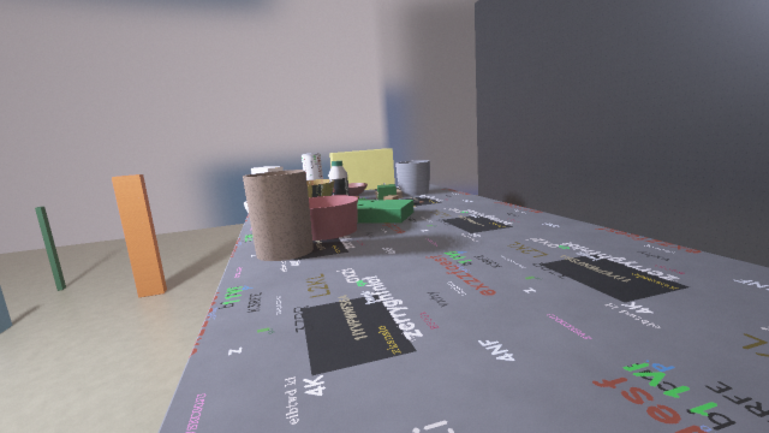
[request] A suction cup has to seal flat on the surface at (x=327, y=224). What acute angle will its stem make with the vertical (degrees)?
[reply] 83°
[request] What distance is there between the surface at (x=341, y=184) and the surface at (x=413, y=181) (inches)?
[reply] 7.7 inches
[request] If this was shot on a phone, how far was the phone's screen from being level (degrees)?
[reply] 78°
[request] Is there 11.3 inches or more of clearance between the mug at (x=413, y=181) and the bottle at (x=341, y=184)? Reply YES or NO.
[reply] NO
